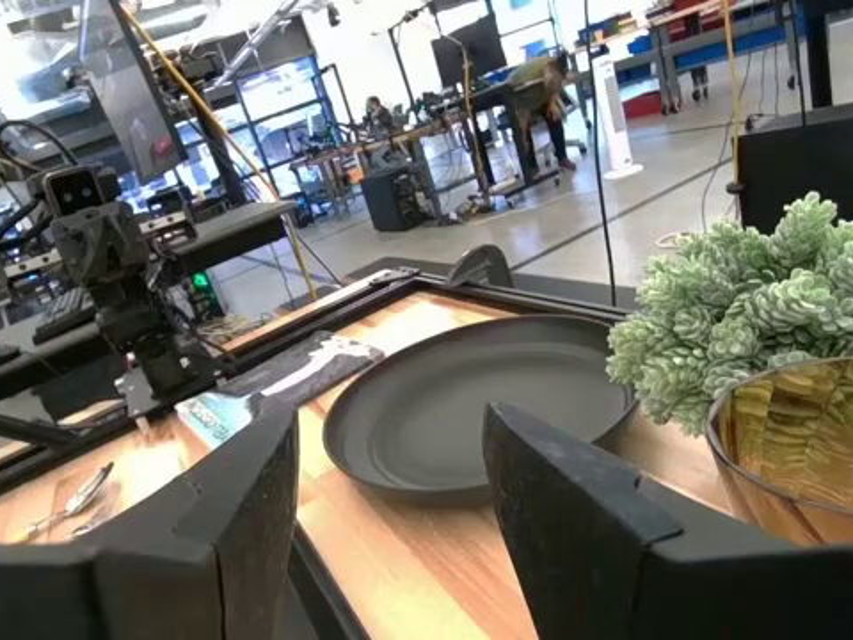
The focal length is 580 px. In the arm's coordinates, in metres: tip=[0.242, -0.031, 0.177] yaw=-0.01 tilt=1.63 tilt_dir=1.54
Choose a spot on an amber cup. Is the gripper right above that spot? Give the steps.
Amber cup: at (813, 425)
Where the gripper would land: below the picture
Gap right in the picture ~ 0.146 m
Gap up in the picture ~ 0.103 m
Picture right, in the arm's axes = (cos(yaw), sin(yaw)) = (cos(-0.01), sin(-0.01)) = (1.000, -0.010)
Picture up, in the arm's axes = (-sin(yaw), cos(yaw)) = (0.010, 1.000)
Move = gap right * picture right + gap up * picture up = 0.146 * (1.000, -0.010) + 0.103 * (0.010, 1.000) = (0.147, 0.102) m
Target = tip + move = (0.242, -0.031) + (0.147, 0.102) = (0.389, 0.071) m
Distance to move = sqrt(0.147**2 + 0.102**2) = 0.179 m
Lined up (within 0.02 m)? 0.179 >= 0.02, so no
